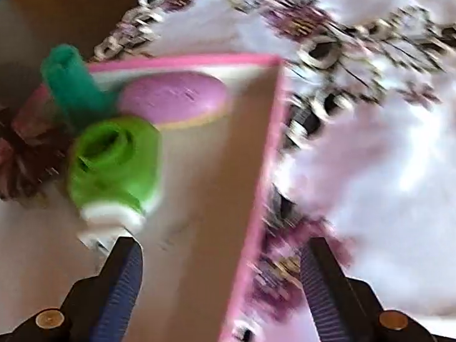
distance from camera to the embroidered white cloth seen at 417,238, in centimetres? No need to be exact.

17 cm

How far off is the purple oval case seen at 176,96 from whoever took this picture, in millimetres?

233 mm

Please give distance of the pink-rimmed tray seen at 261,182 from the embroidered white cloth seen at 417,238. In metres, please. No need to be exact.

0.08 m

